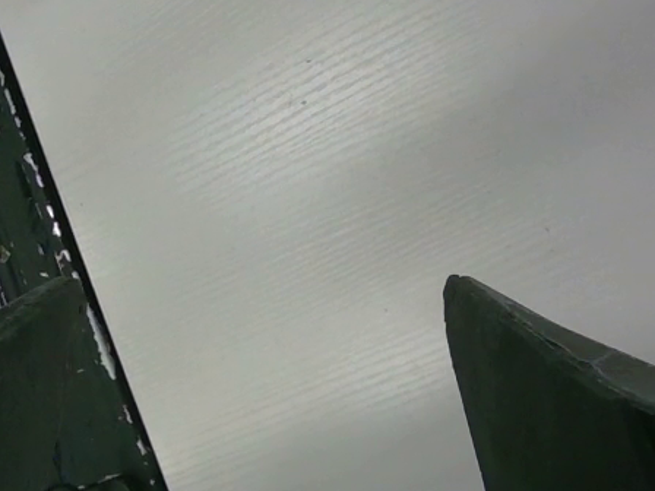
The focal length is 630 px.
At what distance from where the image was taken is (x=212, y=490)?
0.34 meters

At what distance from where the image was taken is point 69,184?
0.36 meters

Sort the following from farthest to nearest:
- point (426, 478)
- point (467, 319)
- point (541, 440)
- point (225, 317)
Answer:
point (225, 317) > point (426, 478) > point (467, 319) > point (541, 440)

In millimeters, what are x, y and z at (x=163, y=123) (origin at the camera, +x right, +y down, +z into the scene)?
(-92, -68, 342)

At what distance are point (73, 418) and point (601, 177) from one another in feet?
1.02

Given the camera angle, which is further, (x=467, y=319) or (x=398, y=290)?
(x=398, y=290)

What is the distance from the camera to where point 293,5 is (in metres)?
0.32

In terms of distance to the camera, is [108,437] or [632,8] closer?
[632,8]

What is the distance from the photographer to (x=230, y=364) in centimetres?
33.4

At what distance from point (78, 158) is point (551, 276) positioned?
0.867ft

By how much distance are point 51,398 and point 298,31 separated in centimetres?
24.0

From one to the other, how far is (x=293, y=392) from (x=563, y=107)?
0.18 meters

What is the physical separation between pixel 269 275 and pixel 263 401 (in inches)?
2.57

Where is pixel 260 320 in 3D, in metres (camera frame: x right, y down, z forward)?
(-0.035, 0.039, 0.328)

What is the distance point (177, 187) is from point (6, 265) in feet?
0.44

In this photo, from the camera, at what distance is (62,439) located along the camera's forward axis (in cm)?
36.9

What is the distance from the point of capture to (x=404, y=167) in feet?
0.99

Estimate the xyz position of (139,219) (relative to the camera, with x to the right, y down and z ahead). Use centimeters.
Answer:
(-10.7, -1.4, 34.9)

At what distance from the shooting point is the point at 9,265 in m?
0.38

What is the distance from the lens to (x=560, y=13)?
279 millimetres

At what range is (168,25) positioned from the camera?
0.34m

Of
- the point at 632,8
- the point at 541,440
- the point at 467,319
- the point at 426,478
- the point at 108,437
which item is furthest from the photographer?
the point at 108,437
